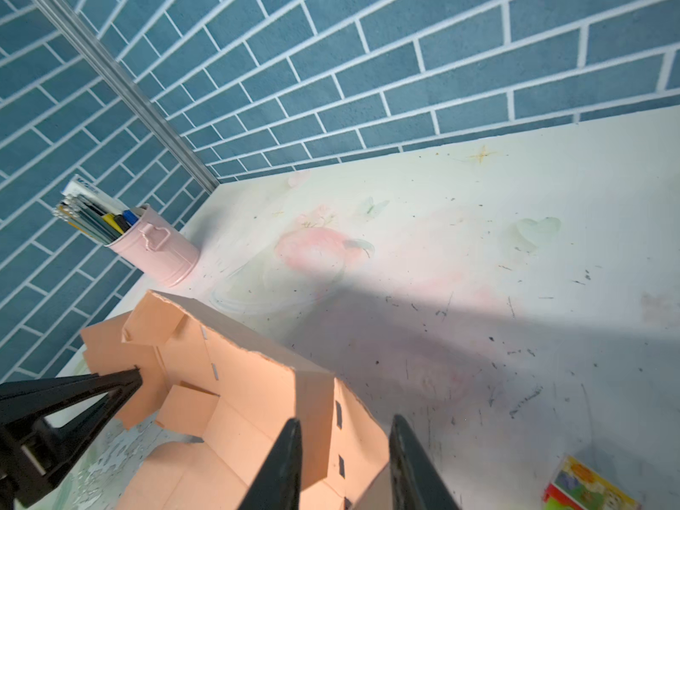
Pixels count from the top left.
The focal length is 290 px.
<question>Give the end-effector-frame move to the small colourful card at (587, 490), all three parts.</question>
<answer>121 mm right, 65 mm down and 16 mm forward</answer>
